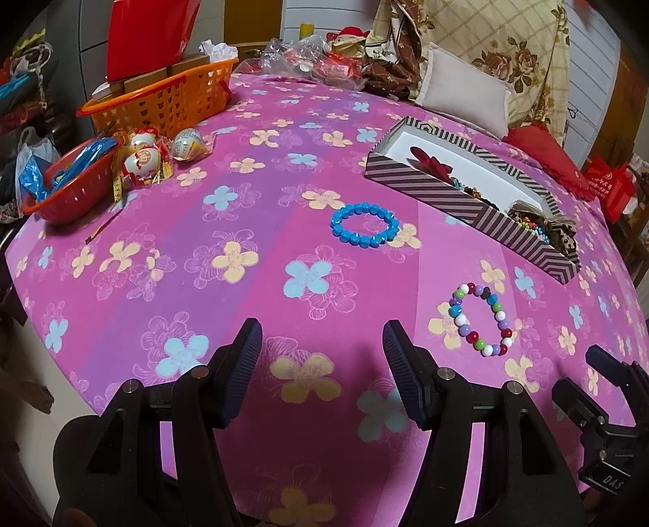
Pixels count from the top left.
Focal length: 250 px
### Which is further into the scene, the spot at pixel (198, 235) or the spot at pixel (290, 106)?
spot at pixel (290, 106)

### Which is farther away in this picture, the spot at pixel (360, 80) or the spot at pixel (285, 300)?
spot at pixel (360, 80)

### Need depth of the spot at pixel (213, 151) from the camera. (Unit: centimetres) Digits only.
30.8

